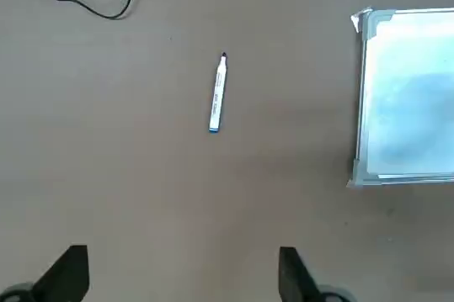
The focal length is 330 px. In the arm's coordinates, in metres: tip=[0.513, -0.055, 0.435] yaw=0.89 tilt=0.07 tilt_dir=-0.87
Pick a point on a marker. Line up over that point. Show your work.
Marker: pixel (218, 93)
Going straight down, the gripper lands at: (205, 127)
Offset right in the picture ≈ 0.024 m
Offset up in the picture ≈ 0.059 m
Picture right, in the arm's axes = (cos(yaw), sin(yaw)) = (cos(0.89), sin(0.89)) = (0.629, 0.777)
Picture up, in the arm's axes = (-sin(yaw), cos(yaw)) = (-0.777, 0.629)
Move = offset right × picture right + offset up × picture up = 0.024 × (0.629, 0.777) + 0.059 × (-0.777, 0.629) = (-0.031, 0.056) m
New position = tip + move = (0.513, -0.055) + (-0.031, 0.056) = (0.482, 0.001) m
Distance to move = √((-0.031)² + 0.056²) = 0.064 m
Lined up already (within 0.02 m)? 0.064 ≥ 0.02, so no
